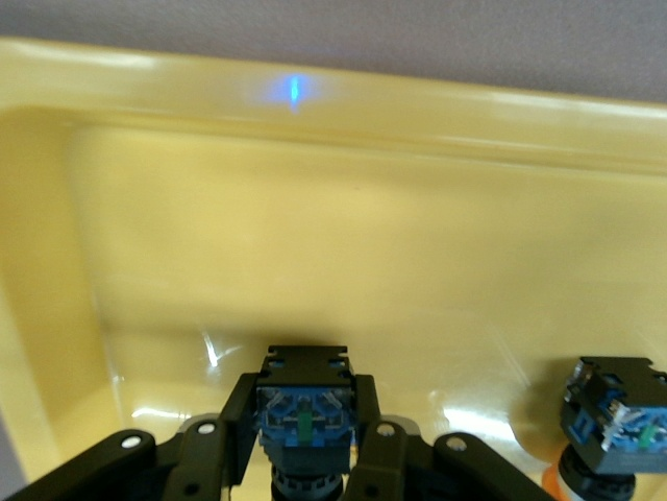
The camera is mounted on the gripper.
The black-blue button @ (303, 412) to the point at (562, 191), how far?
12.0 cm

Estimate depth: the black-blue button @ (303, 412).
13.9 cm

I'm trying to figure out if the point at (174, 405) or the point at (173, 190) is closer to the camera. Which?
the point at (173, 190)

